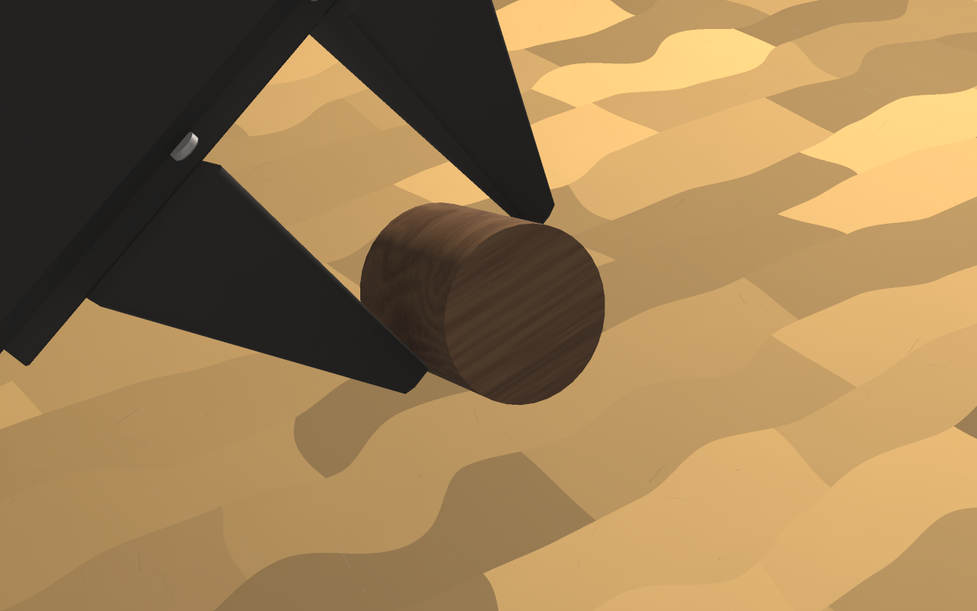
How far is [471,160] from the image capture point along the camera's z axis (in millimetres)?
283

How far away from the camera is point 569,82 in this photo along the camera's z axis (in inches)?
47.05

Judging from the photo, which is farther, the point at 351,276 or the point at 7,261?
the point at 351,276

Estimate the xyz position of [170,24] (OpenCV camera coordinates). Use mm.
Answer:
(-49, -43, 248)

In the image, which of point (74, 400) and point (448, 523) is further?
point (74, 400)

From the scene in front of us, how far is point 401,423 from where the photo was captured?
0.849m

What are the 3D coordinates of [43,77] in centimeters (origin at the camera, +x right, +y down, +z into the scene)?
(-6.6, -3.4, 24.0)

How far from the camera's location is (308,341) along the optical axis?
272 millimetres

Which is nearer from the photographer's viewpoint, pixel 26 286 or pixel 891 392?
pixel 26 286

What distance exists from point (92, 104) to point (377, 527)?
1.817 ft

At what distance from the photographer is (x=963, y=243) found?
3.336 ft

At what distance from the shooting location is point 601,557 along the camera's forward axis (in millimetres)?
767

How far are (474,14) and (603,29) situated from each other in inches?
40.19

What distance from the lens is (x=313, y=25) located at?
268 millimetres

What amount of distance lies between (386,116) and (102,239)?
0.893 meters

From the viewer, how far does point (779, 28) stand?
1.286 metres

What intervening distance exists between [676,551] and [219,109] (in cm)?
54.7

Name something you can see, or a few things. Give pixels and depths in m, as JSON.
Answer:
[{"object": "cylinder", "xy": [487, 299], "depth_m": 0.275}]
